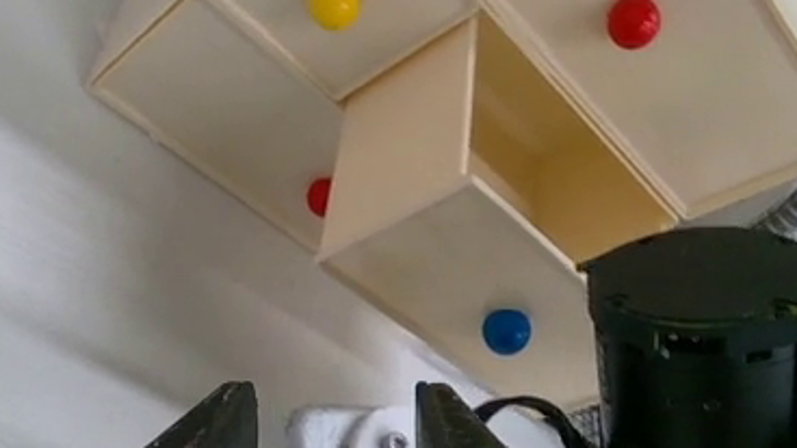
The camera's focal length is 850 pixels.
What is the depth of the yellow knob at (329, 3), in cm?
31.5
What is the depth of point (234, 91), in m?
0.360
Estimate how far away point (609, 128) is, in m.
0.354
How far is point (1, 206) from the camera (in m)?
0.318
